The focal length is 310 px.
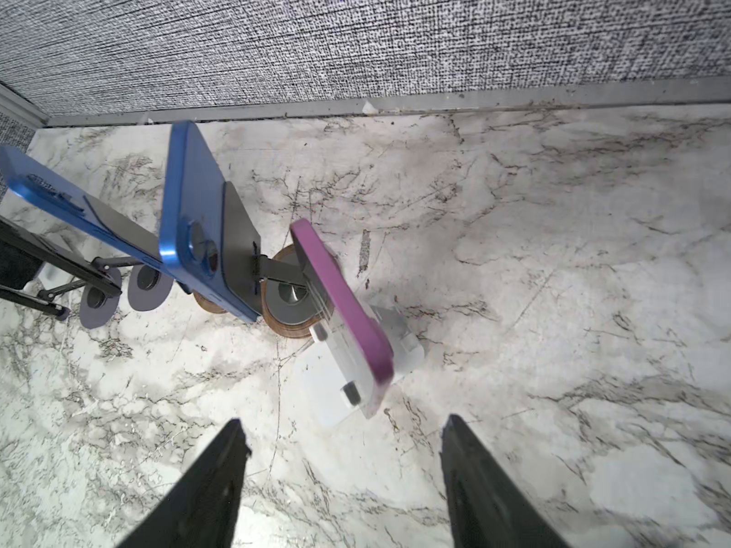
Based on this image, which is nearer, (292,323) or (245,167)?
(292,323)

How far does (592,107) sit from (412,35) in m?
0.17

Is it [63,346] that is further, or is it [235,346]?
[63,346]

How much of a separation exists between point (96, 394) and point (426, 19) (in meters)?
0.54

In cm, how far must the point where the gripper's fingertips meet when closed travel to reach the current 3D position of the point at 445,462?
3.5

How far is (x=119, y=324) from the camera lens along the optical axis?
375 millimetres

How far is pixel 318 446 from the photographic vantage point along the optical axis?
27.0cm

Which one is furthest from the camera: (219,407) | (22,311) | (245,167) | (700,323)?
(22,311)

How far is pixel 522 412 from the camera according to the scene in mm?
238

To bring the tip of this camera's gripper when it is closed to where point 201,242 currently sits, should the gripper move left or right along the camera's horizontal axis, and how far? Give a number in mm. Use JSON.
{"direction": "left", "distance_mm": 63}

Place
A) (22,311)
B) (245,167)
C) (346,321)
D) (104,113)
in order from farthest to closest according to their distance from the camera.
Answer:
(104,113) → (22,311) → (245,167) → (346,321)

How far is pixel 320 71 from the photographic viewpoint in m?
0.36

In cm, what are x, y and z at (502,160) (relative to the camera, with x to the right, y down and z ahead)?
(12.2, -9.7, 28.8)

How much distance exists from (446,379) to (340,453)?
0.352 ft

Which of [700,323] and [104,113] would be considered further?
[104,113]

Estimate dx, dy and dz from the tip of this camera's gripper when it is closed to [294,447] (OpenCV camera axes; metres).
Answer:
(-0.054, 0.099, 0.180)

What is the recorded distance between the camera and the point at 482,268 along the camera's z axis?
269 millimetres

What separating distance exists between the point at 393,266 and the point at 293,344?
0.400 feet

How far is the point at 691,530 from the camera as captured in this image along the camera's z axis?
0.20 metres

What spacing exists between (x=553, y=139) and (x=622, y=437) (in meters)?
0.22

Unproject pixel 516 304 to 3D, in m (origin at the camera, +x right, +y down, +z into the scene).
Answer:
(0.117, 0.022, 0.256)

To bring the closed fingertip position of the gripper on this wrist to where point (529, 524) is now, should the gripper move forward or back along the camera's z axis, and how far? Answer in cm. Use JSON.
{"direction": "back", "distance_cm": 3.2}

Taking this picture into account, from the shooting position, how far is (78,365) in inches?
14.90

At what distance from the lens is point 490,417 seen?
242 mm

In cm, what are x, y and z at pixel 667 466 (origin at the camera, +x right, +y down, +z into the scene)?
(18.3, 11.0, 21.3)

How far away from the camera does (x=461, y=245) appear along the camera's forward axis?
279 millimetres

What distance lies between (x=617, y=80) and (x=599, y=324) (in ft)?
0.70
